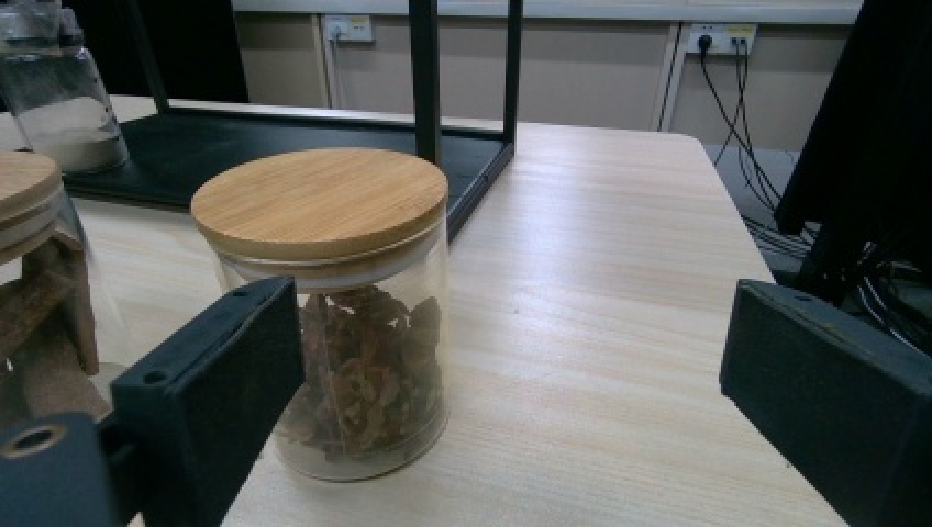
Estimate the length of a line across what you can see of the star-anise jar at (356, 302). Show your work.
Physical size ≈ 10.3 cm
Edges: (302, 152), (413, 458)
Apparent size = √((413 - 302)² + (458 - 152)²) = 326 px
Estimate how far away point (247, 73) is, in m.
1.851
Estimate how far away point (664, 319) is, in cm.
22.1
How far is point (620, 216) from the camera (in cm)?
32.1
